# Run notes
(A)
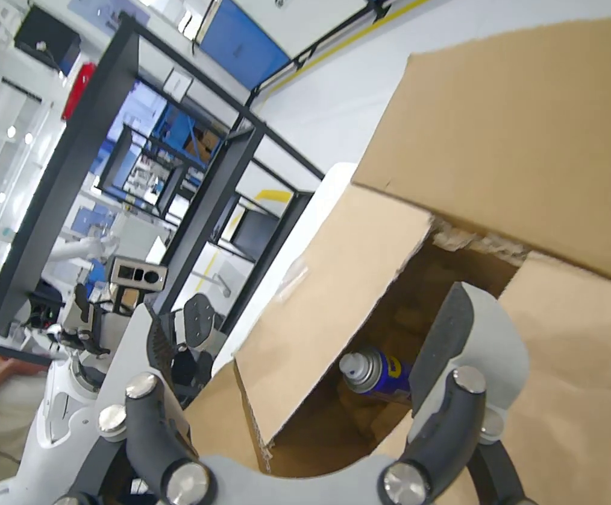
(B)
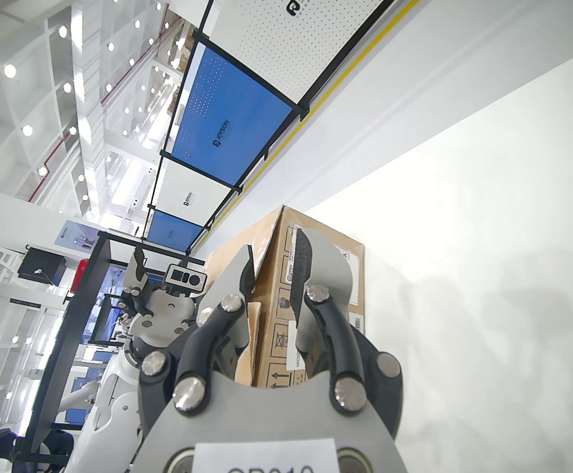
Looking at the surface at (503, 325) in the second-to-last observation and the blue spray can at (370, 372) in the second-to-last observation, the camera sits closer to the surface at (503, 325) in the second-to-last observation.
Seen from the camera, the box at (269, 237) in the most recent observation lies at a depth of 0.264 m.
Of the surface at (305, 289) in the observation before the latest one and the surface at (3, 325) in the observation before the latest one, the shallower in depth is the surface at (305, 289) in the observation before the latest one.
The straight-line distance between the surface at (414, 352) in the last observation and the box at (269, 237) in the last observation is 0.215 m.
